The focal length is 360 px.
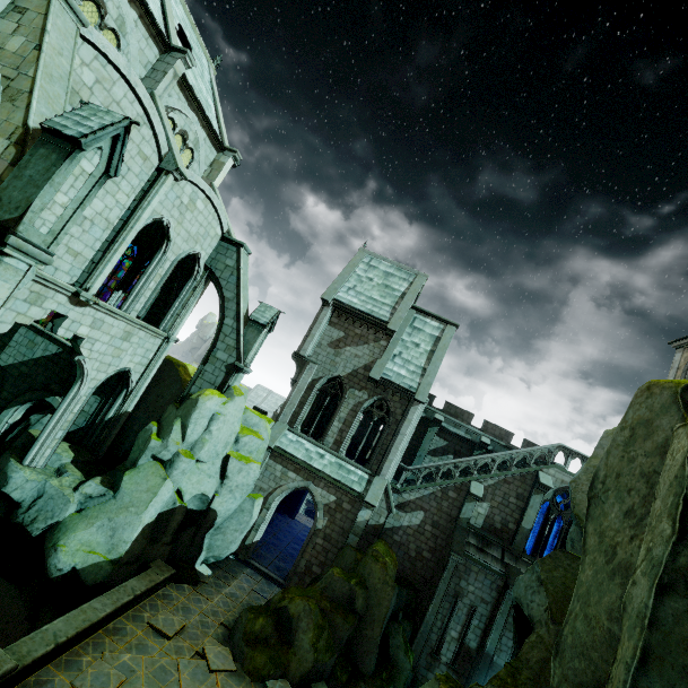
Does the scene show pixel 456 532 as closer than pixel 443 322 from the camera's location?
Yes

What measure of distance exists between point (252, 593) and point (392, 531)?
8.19 meters

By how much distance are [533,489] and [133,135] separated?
83.8 ft

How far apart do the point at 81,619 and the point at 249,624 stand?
19.3ft

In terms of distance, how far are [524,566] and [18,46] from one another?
91.7 ft

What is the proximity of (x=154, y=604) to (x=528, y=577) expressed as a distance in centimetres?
1372

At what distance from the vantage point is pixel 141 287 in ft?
54.7

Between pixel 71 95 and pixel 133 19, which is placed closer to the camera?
pixel 71 95

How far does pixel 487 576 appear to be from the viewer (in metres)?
19.2

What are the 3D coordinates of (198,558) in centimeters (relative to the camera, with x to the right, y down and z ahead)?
(-703, 1039, 1747)

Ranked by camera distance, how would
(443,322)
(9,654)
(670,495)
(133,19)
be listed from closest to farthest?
(670,495) < (9,654) < (133,19) < (443,322)

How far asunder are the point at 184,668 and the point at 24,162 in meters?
15.0

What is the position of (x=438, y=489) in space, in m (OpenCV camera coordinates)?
(5.67, 8.69, 21.46)

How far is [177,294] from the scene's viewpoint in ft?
64.5

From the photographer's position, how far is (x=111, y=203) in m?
13.7

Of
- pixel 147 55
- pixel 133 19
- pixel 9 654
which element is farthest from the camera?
pixel 147 55

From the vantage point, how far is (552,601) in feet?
23.0

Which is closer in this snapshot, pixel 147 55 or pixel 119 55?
pixel 119 55

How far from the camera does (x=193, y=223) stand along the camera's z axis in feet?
59.0

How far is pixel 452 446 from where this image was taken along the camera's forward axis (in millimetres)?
24346

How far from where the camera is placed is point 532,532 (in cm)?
2540

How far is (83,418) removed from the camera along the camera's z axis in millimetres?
18587

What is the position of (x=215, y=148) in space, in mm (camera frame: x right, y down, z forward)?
(-7684, -11681, 21729)
